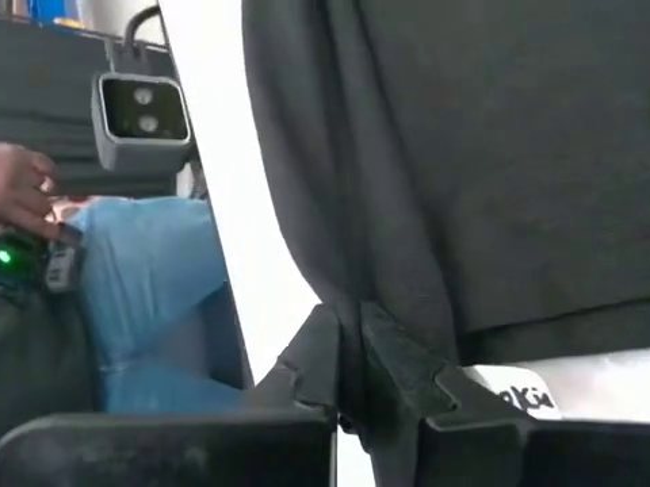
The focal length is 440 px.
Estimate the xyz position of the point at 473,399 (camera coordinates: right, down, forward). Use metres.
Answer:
(0.021, 0.022, 0.063)

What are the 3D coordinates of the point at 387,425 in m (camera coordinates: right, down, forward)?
(0.011, 0.032, 0.077)

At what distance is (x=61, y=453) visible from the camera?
3.4 centimetres

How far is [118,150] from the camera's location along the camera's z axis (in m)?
0.219

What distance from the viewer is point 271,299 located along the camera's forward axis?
18.5 centimetres

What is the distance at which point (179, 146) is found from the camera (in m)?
0.232

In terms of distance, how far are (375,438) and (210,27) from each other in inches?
8.13

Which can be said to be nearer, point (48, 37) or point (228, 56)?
point (228, 56)

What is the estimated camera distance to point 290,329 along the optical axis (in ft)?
0.574

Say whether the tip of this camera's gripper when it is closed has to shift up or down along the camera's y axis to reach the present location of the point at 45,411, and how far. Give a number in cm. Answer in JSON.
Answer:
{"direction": "down", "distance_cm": 19.4}

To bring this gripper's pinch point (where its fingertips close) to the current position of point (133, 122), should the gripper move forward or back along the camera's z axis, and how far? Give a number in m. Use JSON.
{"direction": "forward", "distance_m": 0.114}

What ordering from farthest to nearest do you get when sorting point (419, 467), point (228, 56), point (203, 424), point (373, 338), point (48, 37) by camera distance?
point (48, 37), point (228, 56), point (373, 338), point (419, 467), point (203, 424)

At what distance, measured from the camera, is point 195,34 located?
0.228 metres

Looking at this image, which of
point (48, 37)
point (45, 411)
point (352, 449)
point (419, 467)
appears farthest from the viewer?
point (48, 37)

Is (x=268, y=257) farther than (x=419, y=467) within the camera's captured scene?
Yes

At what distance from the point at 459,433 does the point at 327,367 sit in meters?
0.026

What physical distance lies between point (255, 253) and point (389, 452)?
0.424 feet

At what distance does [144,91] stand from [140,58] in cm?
3.5

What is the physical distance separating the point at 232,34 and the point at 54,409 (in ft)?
1.827

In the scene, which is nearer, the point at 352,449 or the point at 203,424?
the point at 203,424

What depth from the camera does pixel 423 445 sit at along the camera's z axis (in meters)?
0.060

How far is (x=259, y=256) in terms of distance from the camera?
0.191m

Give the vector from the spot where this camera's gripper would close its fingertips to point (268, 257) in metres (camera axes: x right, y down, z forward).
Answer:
(-0.031, -0.013, 0.076)

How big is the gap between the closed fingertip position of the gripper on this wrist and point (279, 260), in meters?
0.075

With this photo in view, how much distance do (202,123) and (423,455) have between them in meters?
0.207

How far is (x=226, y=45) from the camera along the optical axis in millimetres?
203

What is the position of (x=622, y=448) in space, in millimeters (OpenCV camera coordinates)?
(24, 17, 36)
